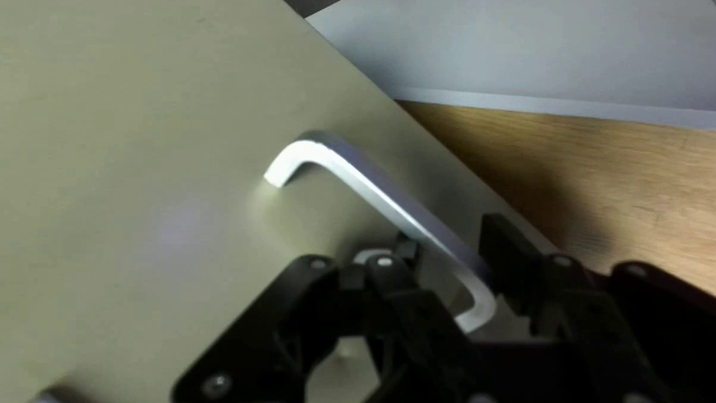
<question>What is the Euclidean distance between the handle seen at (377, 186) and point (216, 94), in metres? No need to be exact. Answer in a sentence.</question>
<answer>The distance separating the handle seen at (377, 186) and point (216, 94) is roughly 0.07 metres.</answer>
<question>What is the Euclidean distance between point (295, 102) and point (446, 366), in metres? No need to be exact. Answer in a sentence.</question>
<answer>The distance separating point (295, 102) and point (446, 366) is roughly 0.14 metres.</answer>
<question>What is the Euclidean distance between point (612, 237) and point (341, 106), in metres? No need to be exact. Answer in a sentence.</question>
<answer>The distance separating point (612, 237) and point (341, 106) is roughly 0.29 metres.</answer>
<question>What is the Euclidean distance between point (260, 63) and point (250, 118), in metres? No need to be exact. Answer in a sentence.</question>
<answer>The distance separating point (260, 63) and point (250, 118) is roughly 0.03 metres.</answer>
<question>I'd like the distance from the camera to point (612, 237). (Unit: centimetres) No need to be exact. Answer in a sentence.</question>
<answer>Point (612, 237) lies at roughly 37 centimetres from the camera.</answer>
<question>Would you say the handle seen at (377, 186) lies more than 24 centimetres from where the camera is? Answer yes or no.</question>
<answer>no</answer>
